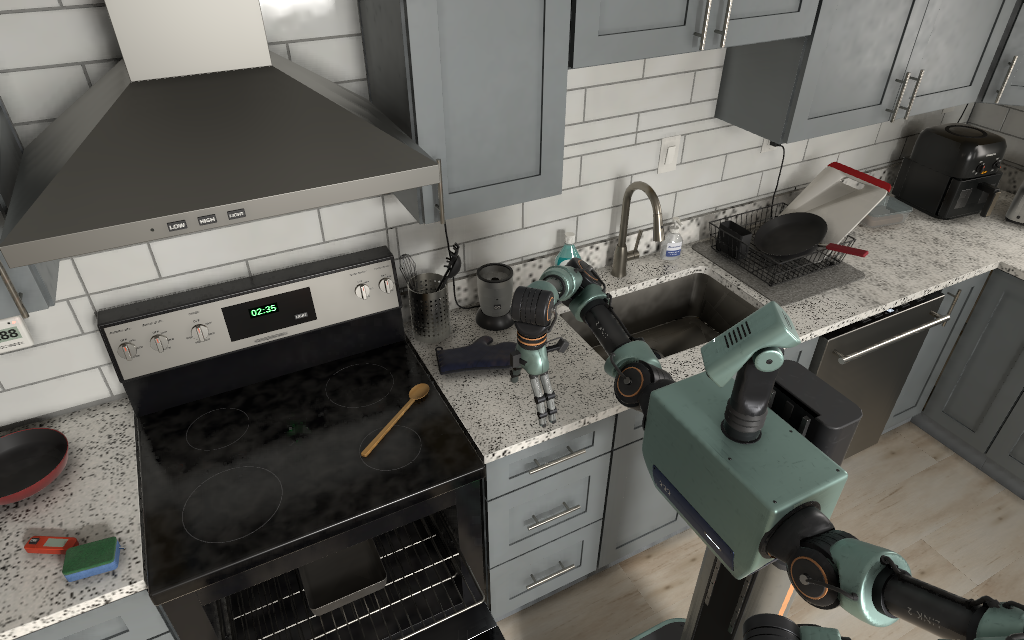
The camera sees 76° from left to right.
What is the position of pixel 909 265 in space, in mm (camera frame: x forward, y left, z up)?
(2395, -1459, 200)

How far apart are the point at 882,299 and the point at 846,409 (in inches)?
50.23

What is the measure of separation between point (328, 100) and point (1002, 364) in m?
2.669

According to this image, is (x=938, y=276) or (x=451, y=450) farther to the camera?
(x=938, y=276)

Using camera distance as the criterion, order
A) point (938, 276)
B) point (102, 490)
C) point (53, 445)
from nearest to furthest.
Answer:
1. point (102, 490)
2. point (53, 445)
3. point (938, 276)

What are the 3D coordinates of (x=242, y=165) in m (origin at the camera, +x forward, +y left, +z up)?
(1.214, 0.501, 0.287)

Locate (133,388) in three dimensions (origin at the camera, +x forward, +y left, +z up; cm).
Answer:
(170.3, 98.8, -17.9)

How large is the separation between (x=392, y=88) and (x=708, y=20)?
798 millimetres

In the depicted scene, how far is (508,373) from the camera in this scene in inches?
74.51

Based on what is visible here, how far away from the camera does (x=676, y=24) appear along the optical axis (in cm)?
163.4

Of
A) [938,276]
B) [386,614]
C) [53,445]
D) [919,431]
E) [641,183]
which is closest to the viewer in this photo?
[53,445]

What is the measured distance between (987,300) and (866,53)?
1.180 m

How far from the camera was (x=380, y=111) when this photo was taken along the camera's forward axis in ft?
5.246

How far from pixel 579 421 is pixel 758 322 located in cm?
80.3

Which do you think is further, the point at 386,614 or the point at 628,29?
the point at 386,614

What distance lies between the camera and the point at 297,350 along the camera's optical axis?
187.0 centimetres

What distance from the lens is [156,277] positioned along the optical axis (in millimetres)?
1675

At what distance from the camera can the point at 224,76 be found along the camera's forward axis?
1.285 meters

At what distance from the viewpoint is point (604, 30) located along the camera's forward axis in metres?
1.550

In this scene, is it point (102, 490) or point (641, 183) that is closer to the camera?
point (102, 490)

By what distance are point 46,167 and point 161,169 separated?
21.9 centimetres

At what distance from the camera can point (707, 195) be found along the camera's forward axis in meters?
2.460

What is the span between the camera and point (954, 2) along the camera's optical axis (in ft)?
6.791
